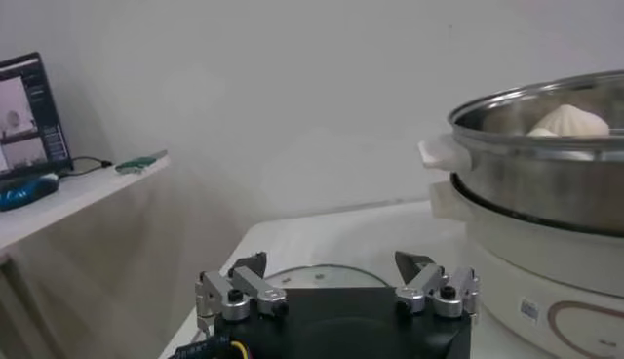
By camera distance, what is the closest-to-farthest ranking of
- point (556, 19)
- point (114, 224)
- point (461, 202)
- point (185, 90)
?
point (461, 202) < point (556, 19) < point (185, 90) < point (114, 224)

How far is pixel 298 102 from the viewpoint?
0.652 meters

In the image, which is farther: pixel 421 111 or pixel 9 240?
pixel 421 111

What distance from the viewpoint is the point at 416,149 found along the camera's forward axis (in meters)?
0.647

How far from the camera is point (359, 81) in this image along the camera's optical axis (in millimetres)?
619

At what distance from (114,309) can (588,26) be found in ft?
4.231

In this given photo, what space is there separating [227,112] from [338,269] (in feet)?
1.331

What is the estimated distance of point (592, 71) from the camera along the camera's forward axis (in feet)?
1.822

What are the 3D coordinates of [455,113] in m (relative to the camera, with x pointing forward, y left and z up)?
(0.378, -0.167, 0.082)

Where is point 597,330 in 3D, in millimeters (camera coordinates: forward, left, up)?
(252, -224, -117)

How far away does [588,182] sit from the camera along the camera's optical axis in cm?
21.9

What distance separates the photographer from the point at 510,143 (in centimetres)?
25.1

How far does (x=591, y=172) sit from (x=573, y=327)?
0.138 metres

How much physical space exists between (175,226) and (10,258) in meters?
0.565

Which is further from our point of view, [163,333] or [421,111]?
[163,333]

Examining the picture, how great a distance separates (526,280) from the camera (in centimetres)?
28.5

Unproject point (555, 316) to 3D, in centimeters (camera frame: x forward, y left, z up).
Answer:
(27.1, -20.6, -11.5)

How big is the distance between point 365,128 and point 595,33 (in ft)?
1.352

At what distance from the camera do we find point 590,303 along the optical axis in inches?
9.79

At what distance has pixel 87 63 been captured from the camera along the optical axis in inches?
27.40

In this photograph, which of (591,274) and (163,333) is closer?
(591,274)

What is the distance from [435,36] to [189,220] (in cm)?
67.0

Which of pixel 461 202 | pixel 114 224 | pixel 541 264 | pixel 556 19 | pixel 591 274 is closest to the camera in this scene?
pixel 591 274
